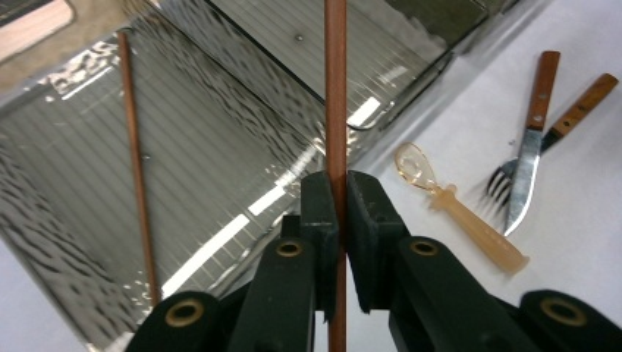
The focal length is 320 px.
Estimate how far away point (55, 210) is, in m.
0.24
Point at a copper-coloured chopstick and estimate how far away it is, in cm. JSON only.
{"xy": [123, 47], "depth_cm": 29.6}
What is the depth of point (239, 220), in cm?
24.8
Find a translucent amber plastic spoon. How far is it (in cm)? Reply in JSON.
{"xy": [502, 253], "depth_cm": 23.8}
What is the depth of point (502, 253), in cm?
23.8
